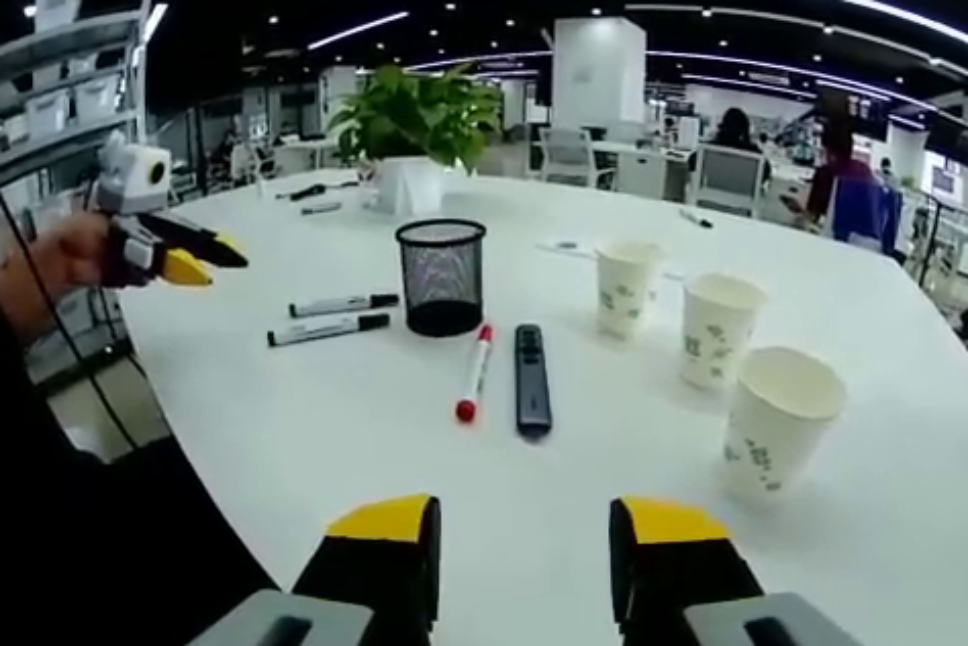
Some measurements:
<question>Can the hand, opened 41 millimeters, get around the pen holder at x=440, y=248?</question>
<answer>No</answer>
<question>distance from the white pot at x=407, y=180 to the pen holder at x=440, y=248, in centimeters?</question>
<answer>55.1 centimeters</answer>
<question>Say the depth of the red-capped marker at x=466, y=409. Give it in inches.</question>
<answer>11.9 inches</answer>
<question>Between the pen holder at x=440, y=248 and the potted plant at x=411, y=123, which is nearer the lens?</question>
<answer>The pen holder</answer>
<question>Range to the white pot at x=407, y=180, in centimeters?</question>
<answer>86.7 centimeters</answer>
